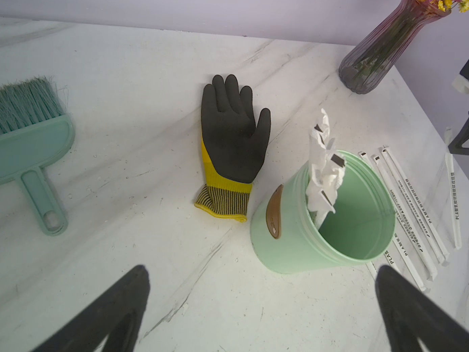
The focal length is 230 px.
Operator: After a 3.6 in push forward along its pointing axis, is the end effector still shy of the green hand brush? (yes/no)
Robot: yes
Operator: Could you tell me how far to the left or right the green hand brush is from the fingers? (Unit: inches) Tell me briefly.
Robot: 11.9 in to the left or so.
